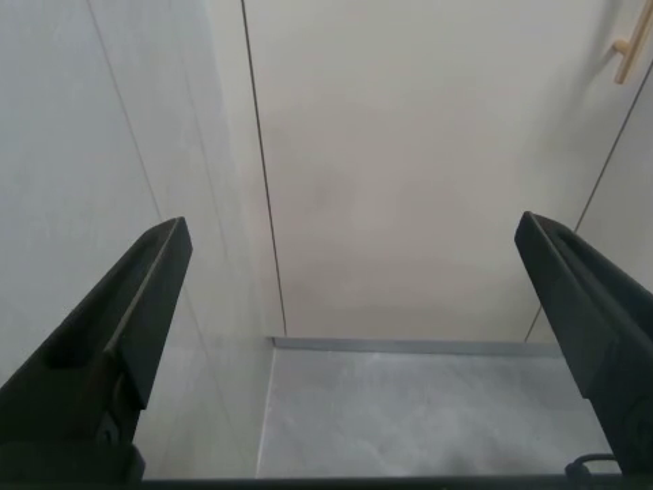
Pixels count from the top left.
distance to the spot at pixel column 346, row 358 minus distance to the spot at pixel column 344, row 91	358 mm
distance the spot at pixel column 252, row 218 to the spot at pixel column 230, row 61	201 mm
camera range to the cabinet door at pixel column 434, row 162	515 mm
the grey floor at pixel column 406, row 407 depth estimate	759 mm
